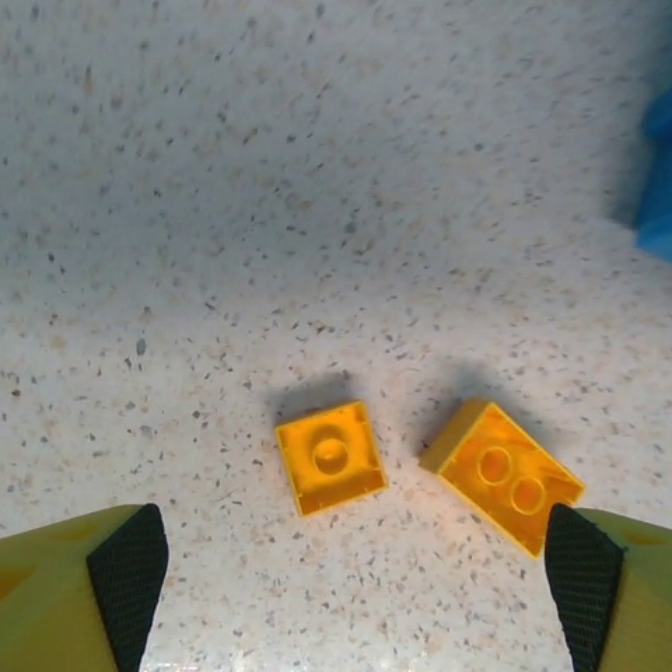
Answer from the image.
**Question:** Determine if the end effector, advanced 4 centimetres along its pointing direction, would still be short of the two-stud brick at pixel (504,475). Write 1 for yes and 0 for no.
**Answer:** 1

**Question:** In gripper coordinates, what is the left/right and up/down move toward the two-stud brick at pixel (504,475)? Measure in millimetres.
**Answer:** right: 50 millimetres, down: 54 millimetres

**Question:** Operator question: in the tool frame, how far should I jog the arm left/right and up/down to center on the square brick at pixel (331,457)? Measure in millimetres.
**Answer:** left: 9 millimetres, down: 49 millimetres

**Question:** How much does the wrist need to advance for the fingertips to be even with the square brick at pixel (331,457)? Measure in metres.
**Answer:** 0.080 metres

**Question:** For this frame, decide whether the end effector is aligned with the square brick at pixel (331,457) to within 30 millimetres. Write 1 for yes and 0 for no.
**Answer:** 0

